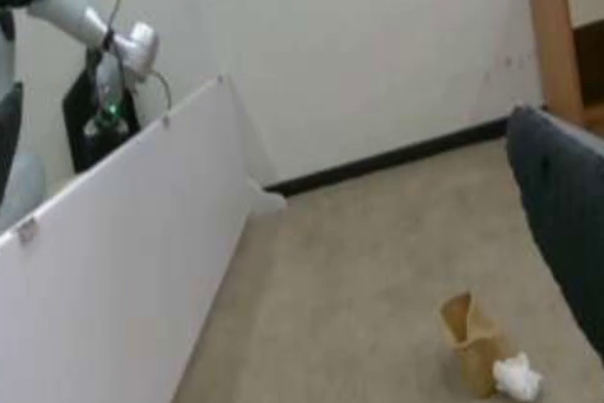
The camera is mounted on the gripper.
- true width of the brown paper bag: 8.1 cm
